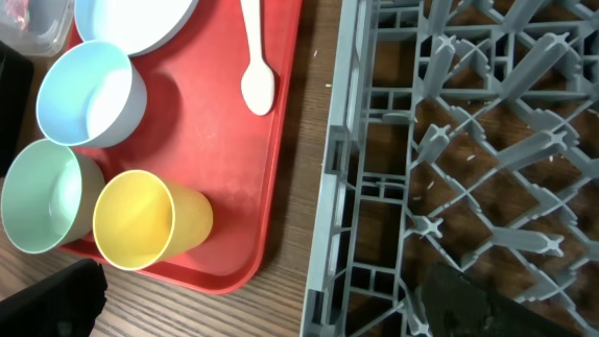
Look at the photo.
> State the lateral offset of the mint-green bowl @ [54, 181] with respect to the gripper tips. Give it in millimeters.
Roughly 246 mm left.
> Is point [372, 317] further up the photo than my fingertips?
No.
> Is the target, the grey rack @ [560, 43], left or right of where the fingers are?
Right, I think.
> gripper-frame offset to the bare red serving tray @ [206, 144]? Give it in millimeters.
Shift 58 mm left, 64 mm down and 243 mm forward.
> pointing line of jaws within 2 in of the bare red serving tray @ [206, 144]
no
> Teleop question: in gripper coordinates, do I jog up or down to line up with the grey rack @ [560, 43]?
For pointing at the grey rack @ [560, 43], the required vertical shift in the gripper frame is up.
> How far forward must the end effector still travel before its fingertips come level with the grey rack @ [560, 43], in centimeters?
Roughly 11.0 cm ahead of the tips.
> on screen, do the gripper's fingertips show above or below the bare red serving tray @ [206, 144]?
The gripper's fingertips appear below the bare red serving tray @ [206, 144] in the picture.
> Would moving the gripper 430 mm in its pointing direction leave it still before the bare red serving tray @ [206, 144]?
no
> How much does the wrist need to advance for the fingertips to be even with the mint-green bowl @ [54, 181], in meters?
Roughly 0.273 m ahead of the tips.
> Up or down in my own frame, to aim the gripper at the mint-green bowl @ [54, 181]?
To aim directly at the mint-green bowl @ [54, 181], the end effector must shift, in its own frame, down.
